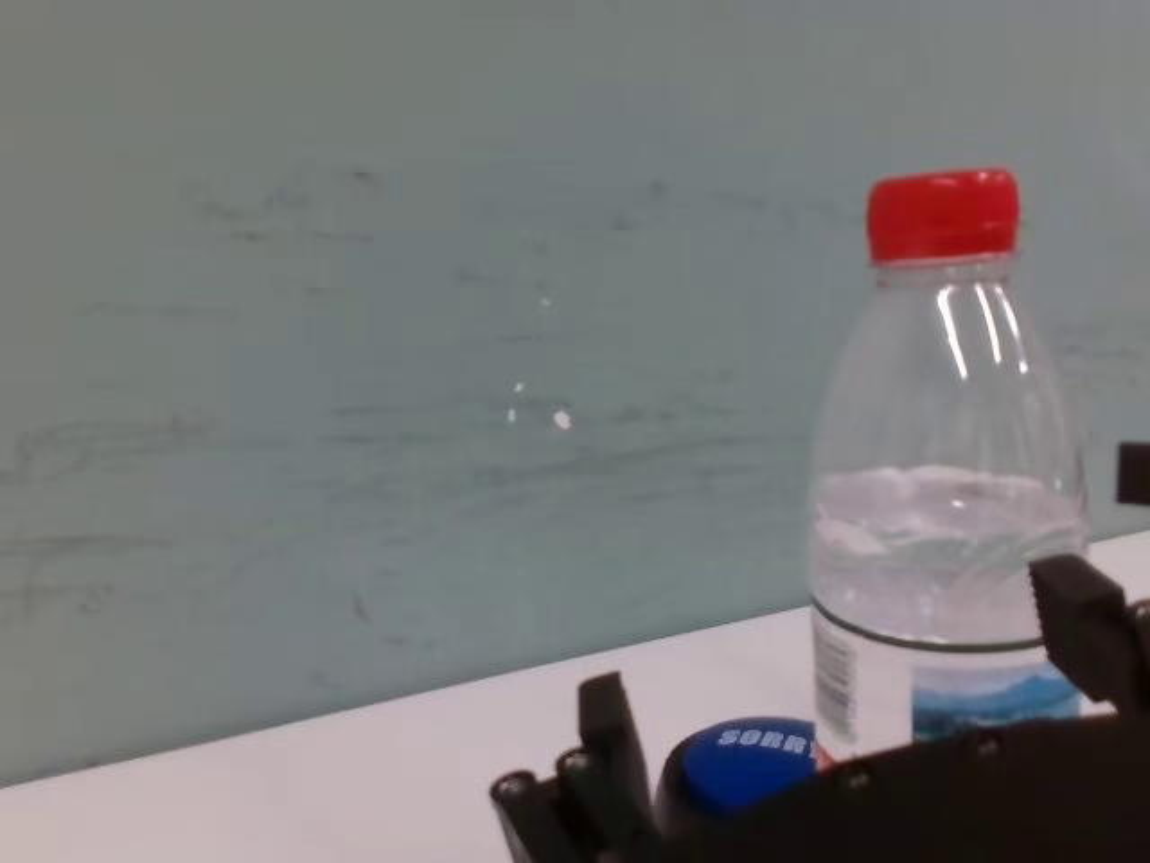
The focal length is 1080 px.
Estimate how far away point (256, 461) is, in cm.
46.8
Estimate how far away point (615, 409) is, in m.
0.538
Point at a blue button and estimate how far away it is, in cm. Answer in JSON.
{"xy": [741, 763], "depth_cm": 36.2}
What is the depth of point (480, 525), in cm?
51.8
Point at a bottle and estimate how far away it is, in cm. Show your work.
Location: (947, 453)
Edge pixels: (813, 471), (1080, 459)
Size in the image = √((1080 - 813)² + (471 - 459)²) = 267 px
True size ≈ 6.0 cm
Depth = focal length × true size / size in the image = 1080 × 6.0 / 267 = 24.3 cm
